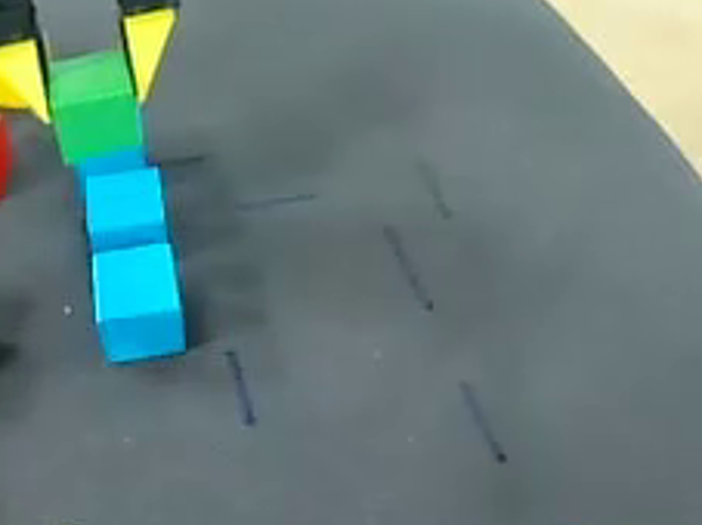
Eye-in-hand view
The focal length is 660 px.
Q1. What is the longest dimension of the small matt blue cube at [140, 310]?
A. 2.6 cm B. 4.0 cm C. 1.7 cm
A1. B.

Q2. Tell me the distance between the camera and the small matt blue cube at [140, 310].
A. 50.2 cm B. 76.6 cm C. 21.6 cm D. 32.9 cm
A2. C.

